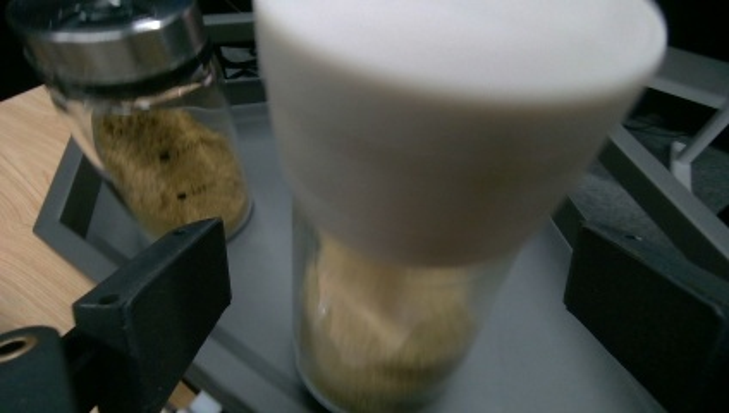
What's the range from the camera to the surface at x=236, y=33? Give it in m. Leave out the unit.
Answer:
0.278
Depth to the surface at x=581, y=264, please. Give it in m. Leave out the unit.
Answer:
0.090
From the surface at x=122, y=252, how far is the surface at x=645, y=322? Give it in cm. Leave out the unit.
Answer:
28.6
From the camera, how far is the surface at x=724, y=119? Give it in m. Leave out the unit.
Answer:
1.218
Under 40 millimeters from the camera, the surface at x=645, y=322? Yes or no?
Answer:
no
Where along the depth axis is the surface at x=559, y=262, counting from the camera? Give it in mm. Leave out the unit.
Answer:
286
